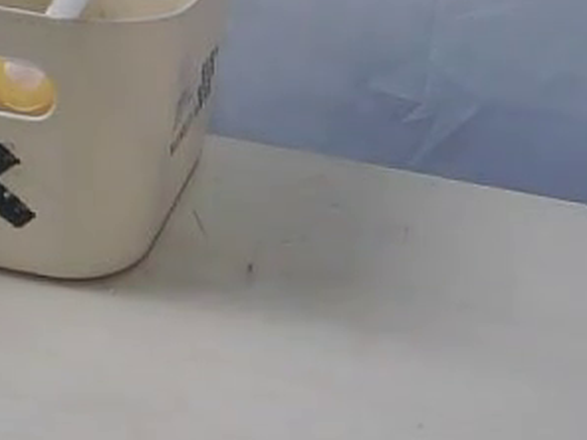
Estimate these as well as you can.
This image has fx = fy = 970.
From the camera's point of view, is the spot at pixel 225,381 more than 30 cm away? Yes.
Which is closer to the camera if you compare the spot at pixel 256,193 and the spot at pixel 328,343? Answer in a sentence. Of the spot at pixel 256,193 and the spot at pixel 328,343, the lower depth value goes to the spot at pixel 328,343.
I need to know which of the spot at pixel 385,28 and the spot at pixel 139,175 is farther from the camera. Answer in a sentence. Out of the spot at pixel 385,28 and the spot at pixel 139,175, the one further from the camera is the spot at pixel 385,28.
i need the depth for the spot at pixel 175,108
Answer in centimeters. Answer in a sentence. The distance from the camera to the spot at pixel 175,108 comes out to 50.0 cm.
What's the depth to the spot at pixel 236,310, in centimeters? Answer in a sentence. Relative to the camera, the spot at pixel 236,310 sits at a depth of 49.8 cm.
